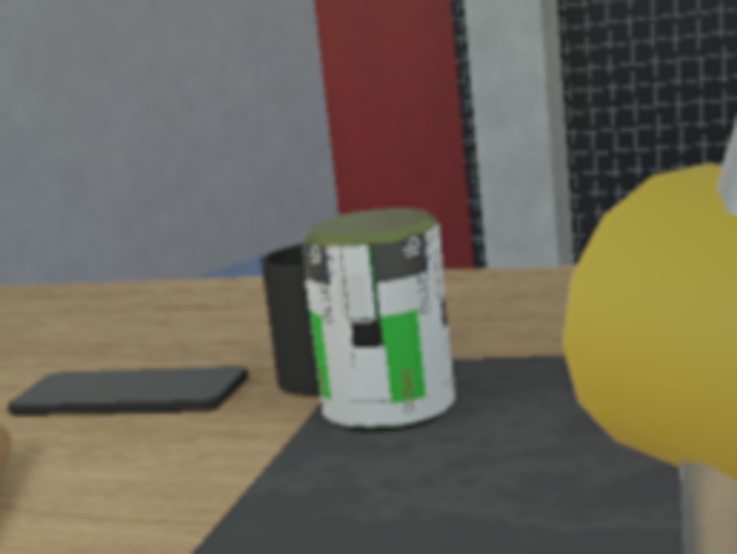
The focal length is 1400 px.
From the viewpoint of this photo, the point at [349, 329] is 75.5 centimeters away.
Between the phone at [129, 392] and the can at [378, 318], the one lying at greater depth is the phone.
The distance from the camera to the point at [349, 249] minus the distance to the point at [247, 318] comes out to -30.5 centimeters.
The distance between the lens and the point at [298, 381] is 84.6 centimeters.
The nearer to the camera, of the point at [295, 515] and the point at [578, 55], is the point at [295, 515].
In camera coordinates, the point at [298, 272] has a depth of 82.6 centimeters.
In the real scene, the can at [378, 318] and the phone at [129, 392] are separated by 19.9 centimeters, point to point.
